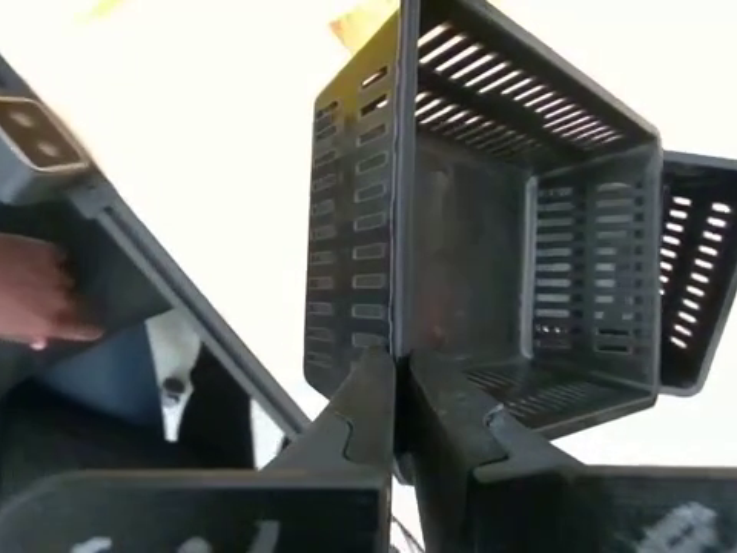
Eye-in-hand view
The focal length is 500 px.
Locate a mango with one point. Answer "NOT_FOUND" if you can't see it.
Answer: NOT_FOUND
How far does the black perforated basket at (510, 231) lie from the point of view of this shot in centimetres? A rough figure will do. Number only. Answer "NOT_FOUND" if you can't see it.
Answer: 24
